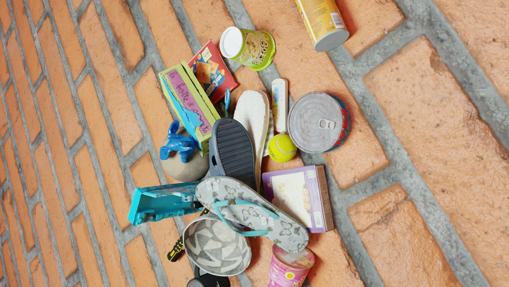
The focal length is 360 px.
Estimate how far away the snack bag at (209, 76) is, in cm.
98.0
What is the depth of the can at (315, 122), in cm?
77.9
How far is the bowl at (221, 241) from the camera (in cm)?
92.5
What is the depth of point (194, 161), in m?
0.996
